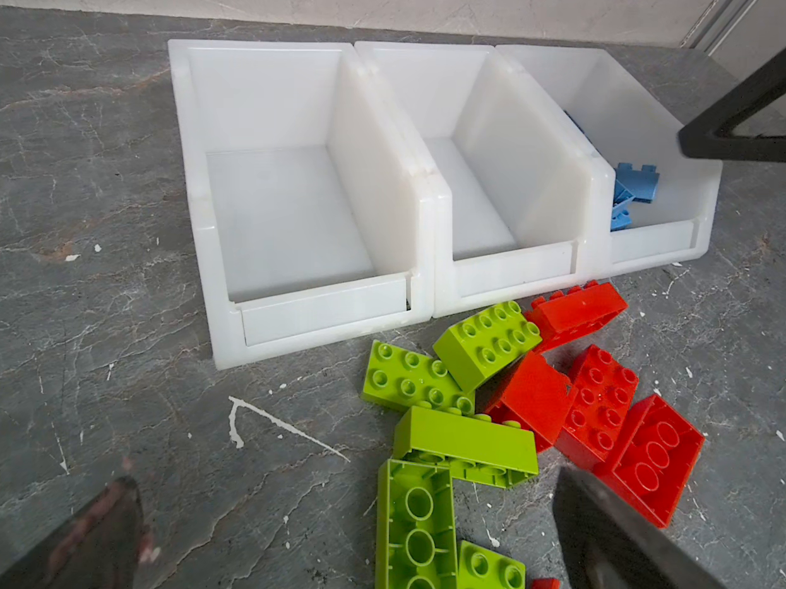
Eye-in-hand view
### Robot, is the green legos located at (464, 443) under 9.9 centimetres from your finger tips?
no

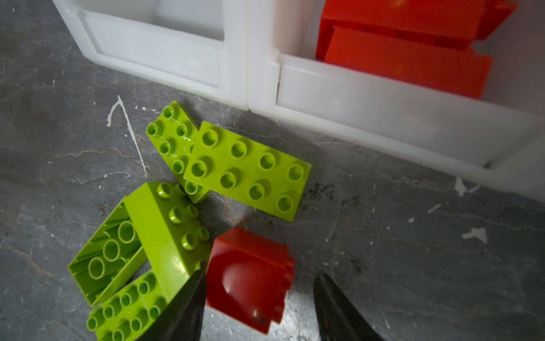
### Robot, is the white bins located at (235, 74) under 12 centimetres from your finger tips?
yes

